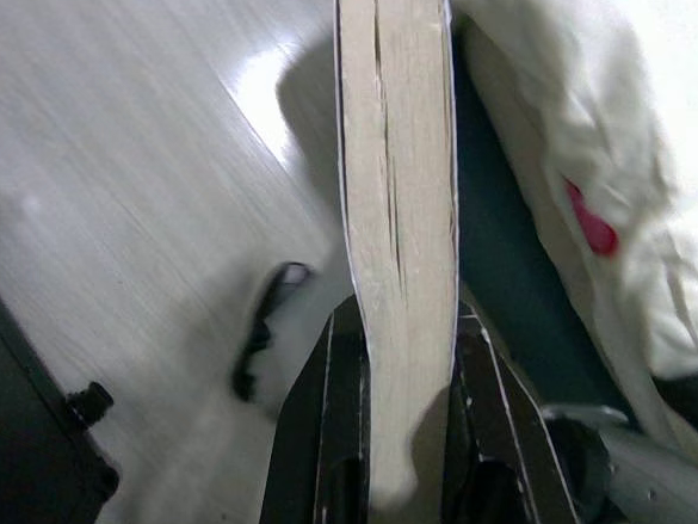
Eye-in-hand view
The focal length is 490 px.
What's the range from the camera to the thick book @ <399, 155> in millimetres?
Answer:
It's 77mm away.
Give the depth of the point at <180, 456> relative to the camera. Give it in millimetres.
Answer:
Somewhere near 635mm.
Which one is closer up, the point at <401, 445> or the point at <535, 8>?
Answer:
The point at <401, 445>, I think.
Which is nearer to us in this shot, the point at <139, 399> or the point at <394, 369>?
Answer:
Should be the point at <394, 369>.
What's the camera depth reading for the point at <187, 332> in millimetres?
Answer:
It's about 627mm away.
What distance separates the point at <494, 404> from the camera in millimetres?
Answer:
About 71mm.
Give the 3D distance separating the point at <494, 404> and the point at <180, 456>. Give it in millimetres.
Answer:
Best guess: 656mm.
